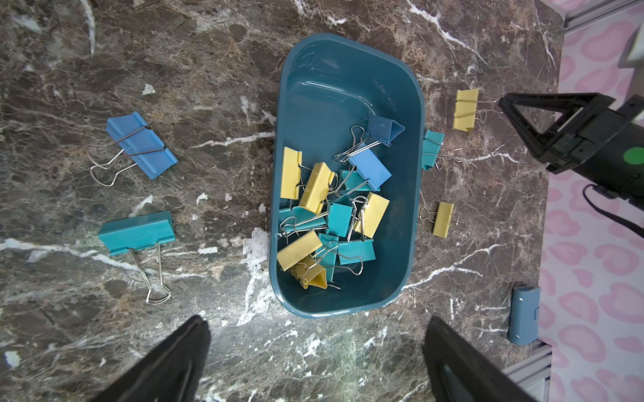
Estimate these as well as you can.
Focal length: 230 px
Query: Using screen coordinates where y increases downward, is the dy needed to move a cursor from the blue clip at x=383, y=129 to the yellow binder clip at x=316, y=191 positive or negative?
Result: Positive
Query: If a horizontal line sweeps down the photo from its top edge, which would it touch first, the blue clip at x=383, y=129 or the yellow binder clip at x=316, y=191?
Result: The blue clip
